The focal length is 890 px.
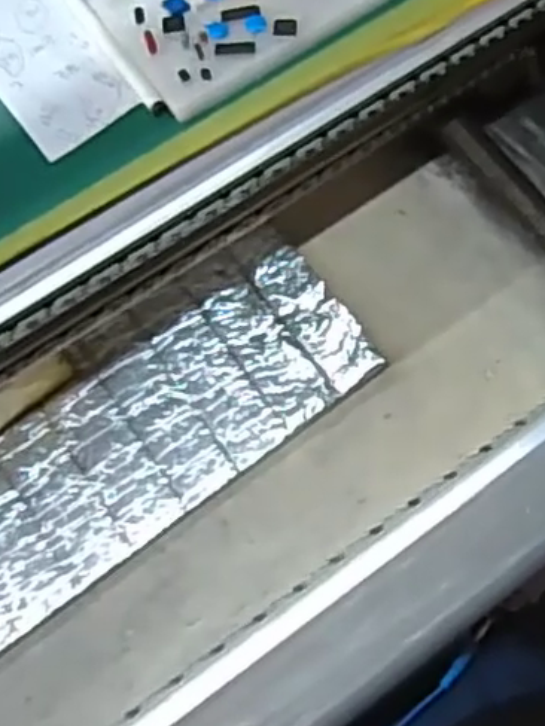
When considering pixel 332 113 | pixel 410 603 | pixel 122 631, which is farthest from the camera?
pixel 122 631

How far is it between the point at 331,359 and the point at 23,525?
17.9cm

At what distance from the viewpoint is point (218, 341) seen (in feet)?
1.648

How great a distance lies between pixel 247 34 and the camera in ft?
1.387

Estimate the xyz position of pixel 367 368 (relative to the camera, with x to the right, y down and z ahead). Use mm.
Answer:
(52, 2, 485)

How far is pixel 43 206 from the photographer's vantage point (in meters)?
0.420

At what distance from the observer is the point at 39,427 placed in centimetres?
49.6

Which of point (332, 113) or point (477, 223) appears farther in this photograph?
point (477, 223)

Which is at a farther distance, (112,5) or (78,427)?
(78,427)

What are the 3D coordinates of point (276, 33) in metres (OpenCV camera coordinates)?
(0.002, -0.158, 0.419)

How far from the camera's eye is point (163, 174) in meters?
0.421

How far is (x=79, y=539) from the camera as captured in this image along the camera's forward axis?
478 millimetres

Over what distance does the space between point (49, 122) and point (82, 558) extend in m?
0.217

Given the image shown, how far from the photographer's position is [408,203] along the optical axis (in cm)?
52.2

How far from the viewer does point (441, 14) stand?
16.77 inches

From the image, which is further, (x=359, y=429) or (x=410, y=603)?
(x=359, y=429)

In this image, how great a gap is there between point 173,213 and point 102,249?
0.036 meters

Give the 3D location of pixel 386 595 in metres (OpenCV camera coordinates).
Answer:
(0.045, 0.089, 0.348)

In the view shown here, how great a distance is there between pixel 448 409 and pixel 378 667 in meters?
0.173

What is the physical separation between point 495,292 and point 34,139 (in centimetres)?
25.6

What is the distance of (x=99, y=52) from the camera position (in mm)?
439

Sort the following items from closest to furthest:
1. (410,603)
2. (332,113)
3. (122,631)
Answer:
1. (410,603)
2. (332,113)
3. (122,631)

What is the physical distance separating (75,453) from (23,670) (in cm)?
10.7
